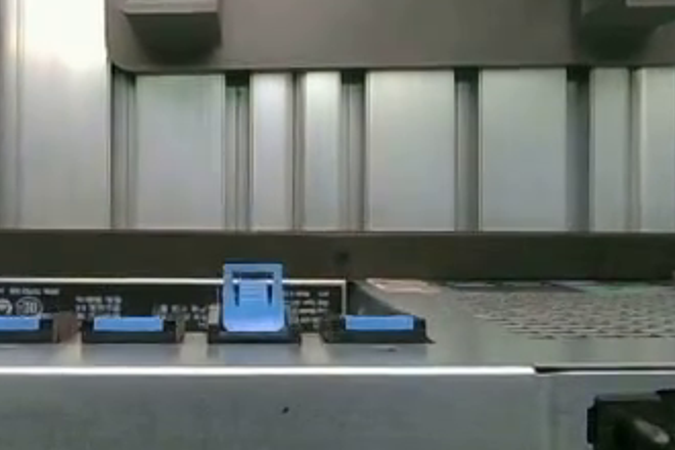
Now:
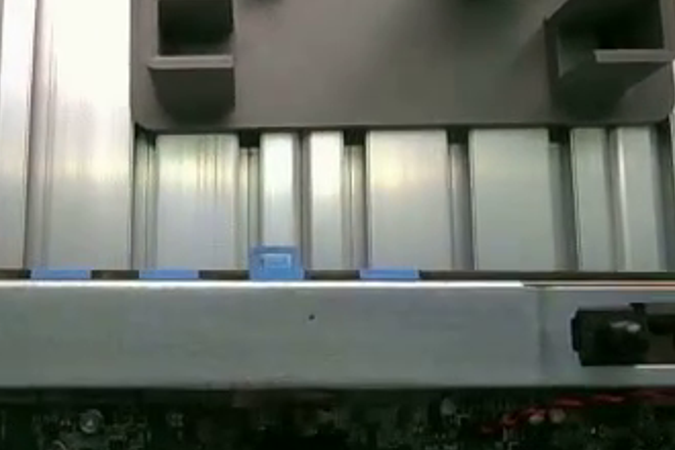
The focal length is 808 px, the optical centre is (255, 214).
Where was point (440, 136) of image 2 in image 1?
[447, 75]
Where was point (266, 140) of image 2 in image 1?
[257, 79]
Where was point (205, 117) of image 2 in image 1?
[189, 57]
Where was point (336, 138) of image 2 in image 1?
[333, 77]
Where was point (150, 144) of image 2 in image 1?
[129, 84]
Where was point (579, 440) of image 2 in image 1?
hidden
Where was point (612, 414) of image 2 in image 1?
hidden
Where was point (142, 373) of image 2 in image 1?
out of view
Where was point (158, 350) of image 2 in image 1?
[109, 449]
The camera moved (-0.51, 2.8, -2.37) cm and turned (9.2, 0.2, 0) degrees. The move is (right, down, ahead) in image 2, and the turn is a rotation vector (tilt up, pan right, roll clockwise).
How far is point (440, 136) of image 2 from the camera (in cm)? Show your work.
Match in image 1: (447, 75)
Lens distortion: small
Without the rotation = (447, 75) rotated by (-9.2, -0.2, 0) degrees = (441, 206)
Parallax in y = 206 - 136 = 70 px
Pixels from centre = 206 - 214 = -8 px
Depth = (focal length * move down - pixels from centre * move ahead) / parallax = (808 * 2.8 - (-8) * (-2.37)) / 70 = (2262.4 - 18.96) / 70 = 2243.44 / 70 = 32.0 cm
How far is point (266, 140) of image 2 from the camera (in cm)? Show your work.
Match in image 1: (257, 79)
Lens distortion: small
Without the rotation = (257, 79) rotated by (-9.2, -0.2, 0) degrees = (254, 210)
Parallax in y = 210 - 140 = 70 px
Pixels from centre = 210 - 214 = -4 px
Depth = (focal length * move down - pixels from centre * move ahead) / parallax = (808 * 2.8 - (-4) * (-2.37)) / 70 = (2262.4 - 9.48) / 70 = 2252.92 / 70 = 32.2 cm
